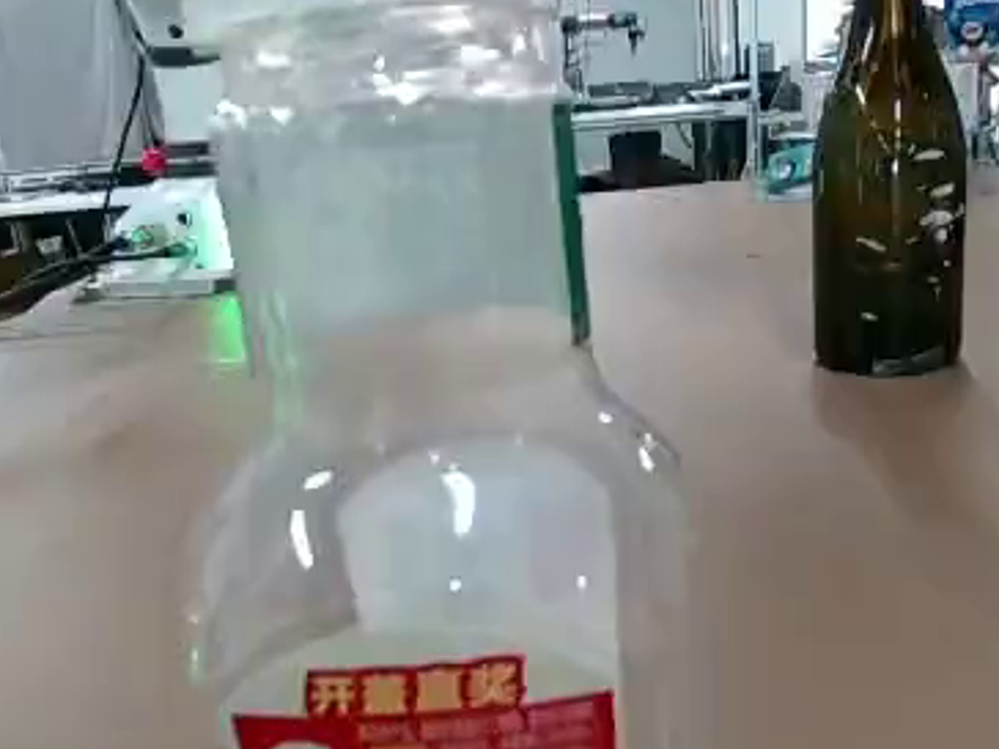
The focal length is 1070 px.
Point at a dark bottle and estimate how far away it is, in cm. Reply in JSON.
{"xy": [887, 190], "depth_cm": 59.0}
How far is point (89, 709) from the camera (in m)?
0.33
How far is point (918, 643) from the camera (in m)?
0.33
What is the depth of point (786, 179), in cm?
150.4
